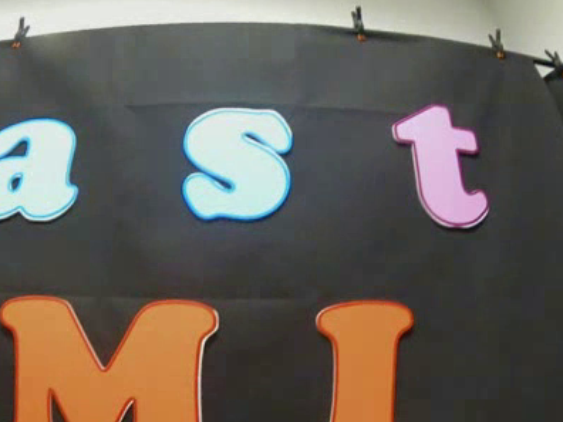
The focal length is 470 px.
**Is the surface at (481, 377) more distant from the camera than 11 inches? (yes/no)**
yes

**What depth does the camera see the surface at (57, 196) at? Reply in plain English.**
It's about 28.1 inches away.

**How far does the surface at (206, 397) lie from the point of view of this shot? Reply in plain English.**
23.8 inches or so.

**Distance from camera to the surface at (226, 128): does it exceed 20 inches? (yes/no)**
yes

